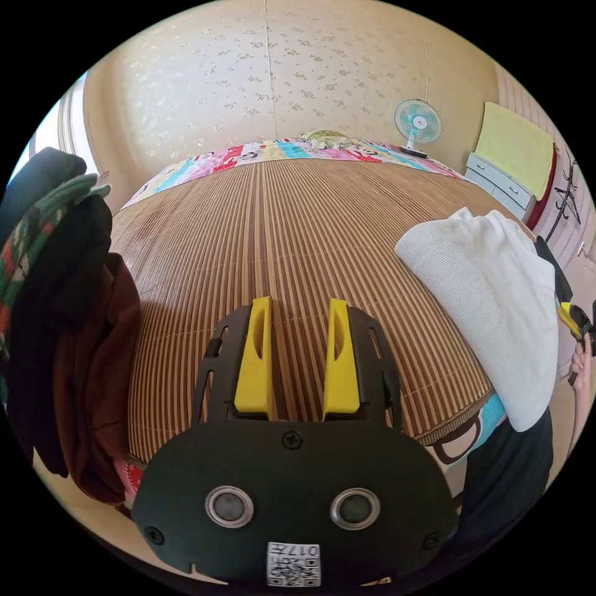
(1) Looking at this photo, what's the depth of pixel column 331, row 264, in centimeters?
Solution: 26.0cm.
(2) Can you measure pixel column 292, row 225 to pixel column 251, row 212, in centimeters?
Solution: 11.8cm.
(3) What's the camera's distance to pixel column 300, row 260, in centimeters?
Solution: 26.7cm.
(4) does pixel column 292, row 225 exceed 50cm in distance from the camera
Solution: Nope.
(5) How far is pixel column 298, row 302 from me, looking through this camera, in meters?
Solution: 0.223m.
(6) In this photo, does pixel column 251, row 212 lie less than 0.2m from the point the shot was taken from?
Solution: Nope.
